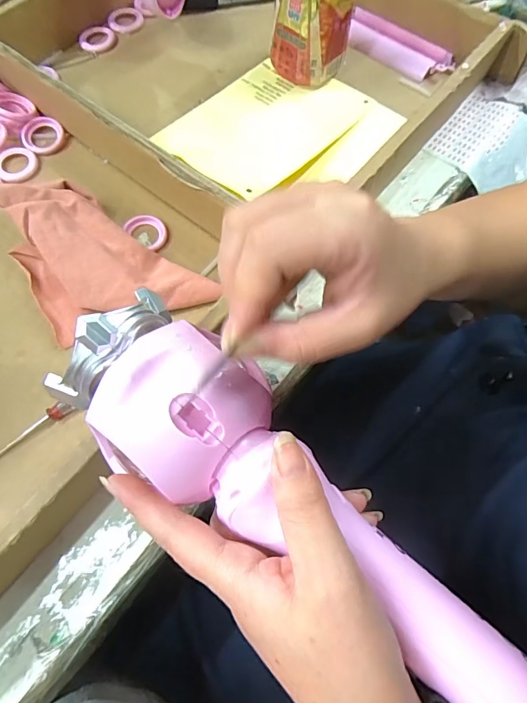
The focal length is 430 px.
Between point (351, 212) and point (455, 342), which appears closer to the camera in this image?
point (351, 212)

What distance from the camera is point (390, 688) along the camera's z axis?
0.15m

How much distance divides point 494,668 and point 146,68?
0.54 metres

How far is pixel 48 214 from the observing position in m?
0.32

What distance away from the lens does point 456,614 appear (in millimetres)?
185

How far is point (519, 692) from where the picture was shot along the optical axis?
17.0 cm

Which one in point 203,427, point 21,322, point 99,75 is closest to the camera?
point 203,427

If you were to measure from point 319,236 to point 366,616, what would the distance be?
0.463 feet

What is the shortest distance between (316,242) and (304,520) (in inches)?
4.31

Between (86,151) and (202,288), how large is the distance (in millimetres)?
190

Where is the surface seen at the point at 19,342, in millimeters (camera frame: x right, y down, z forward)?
(-184, -7, 324)

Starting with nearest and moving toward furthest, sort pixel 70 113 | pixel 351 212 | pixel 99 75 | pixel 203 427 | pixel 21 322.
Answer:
pixel 351 212
pixel 203 427
pixel 21 322
pixel 70 113
pixel 99 75

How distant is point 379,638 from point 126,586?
17.8cm

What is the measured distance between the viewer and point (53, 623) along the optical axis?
26.5 centimetres

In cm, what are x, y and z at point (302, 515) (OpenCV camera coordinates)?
(1.6, 6.7, 17.4)

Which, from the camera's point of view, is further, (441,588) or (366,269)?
(441,588)

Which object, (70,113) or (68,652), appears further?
(70,113)

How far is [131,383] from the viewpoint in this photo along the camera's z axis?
17.4 centimetres

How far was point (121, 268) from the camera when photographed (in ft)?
1.06

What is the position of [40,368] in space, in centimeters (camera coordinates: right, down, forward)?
(-16.4, 1.2, 31.6)

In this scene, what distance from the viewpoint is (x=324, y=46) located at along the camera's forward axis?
0.40 metres

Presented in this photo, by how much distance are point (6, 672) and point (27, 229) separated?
0.951ft

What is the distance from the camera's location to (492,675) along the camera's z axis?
0.565ft
